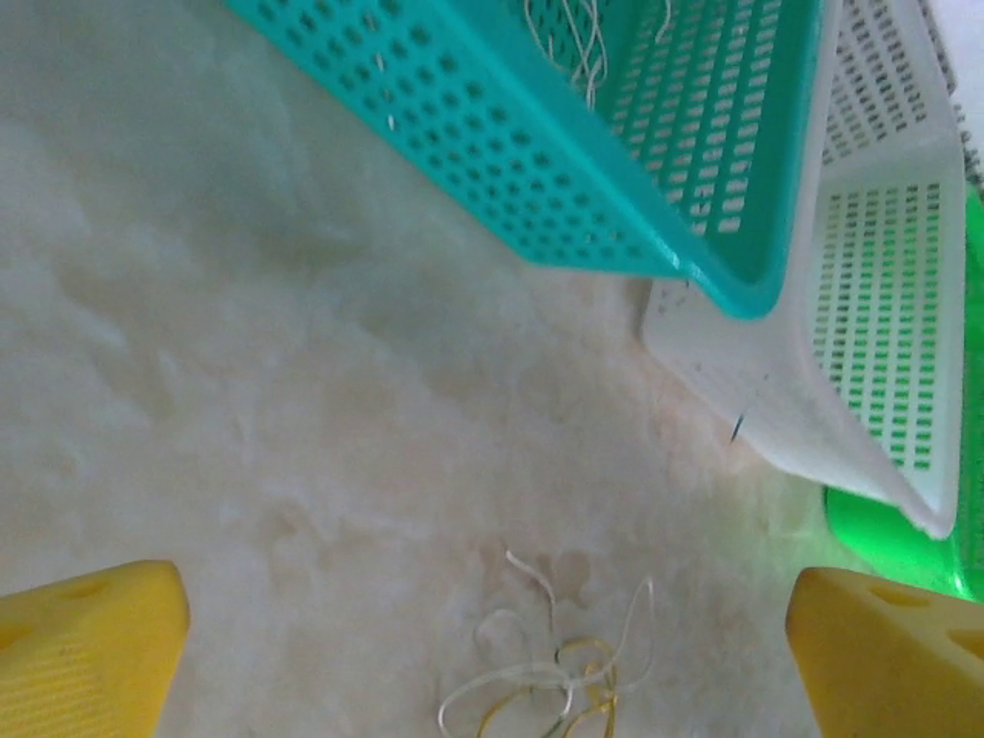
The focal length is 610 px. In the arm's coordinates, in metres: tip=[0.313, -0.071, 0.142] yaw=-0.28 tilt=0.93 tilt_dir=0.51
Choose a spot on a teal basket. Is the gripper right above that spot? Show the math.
Teal basket: pixel (695, 146)
Spot straight below the gripper: (201, 526)
Offset right in the image ≈ 0.180 m
Offset up in the image ≈ 0.165 m
Image right, in the arm's axes = (cos(yaw), sin(yaw)) = (cos(-0.28), sin(-0.28)) = (0.961, -0.276)
Image up, in the arm's axes = (-sin(yaw), cos(yaw)) = (0.276, 0.961)
Move = offset right × image right + offset up × image up = 0.180 × (0.961, -0.276) + 0.165 × (0.276, 0.961) = (0.219, 0.109) m
Goal = tip + move = (0.313, -0.071) + (0.219, 0.109) = (0.532, 0.038) m
Length of the move = √(0.219² + 0.109²) = 0.245 m
Lined up (within 0.02 m)? 0.245 ≥ 0.02, so no
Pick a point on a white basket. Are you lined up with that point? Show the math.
White basket: pixel (827, 422)
Spot straight below the gripper: (201, 526)
Offset right in the image ≈ 0.225 m
Offset up in the image ≈ 0.040 m
Image right, in the arm's axes = (cos(yaw), sin(yaw)) = (cos(-0.28), sin(-0.28)) = (0.961, -0.276)
Image up, in the arm's axes = (-sin(yaw), cos(yaw)) = (0.276, 0.961)
Move = offset right × image right + offset up × image up = 0.225 × (0.961, -0.276) + 0.040 × (0.276, 0.961) = (0.227, -0.024) m
Goal = tip + move = (0.313, -0.071) + (0.227, -0.024) = (0.540, -0.095) m
Length of the move = √(0.227² + (-0.024)²) = 0.228 m
Lined up (within 0.02 m)? 0.228 ≥ 0.02, so no
